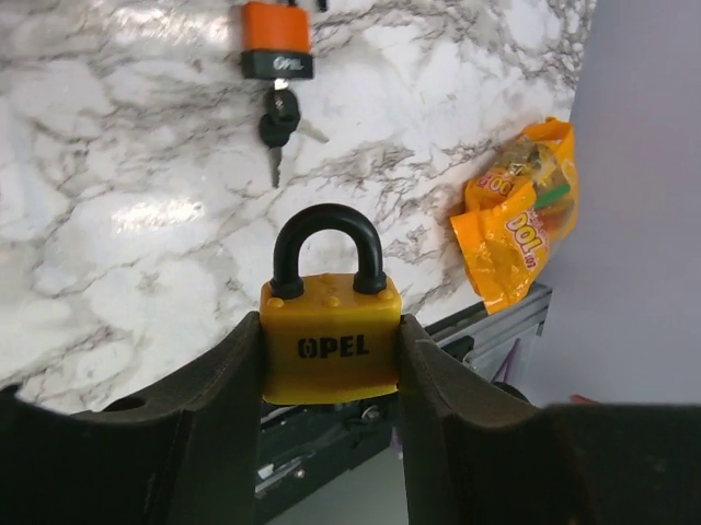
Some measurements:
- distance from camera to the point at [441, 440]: 2.9 inches
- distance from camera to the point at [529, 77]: 18.7 inches
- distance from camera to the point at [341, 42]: 12.3 inches
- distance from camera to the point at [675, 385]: 23.1 inches
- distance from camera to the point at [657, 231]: 21.9 inches
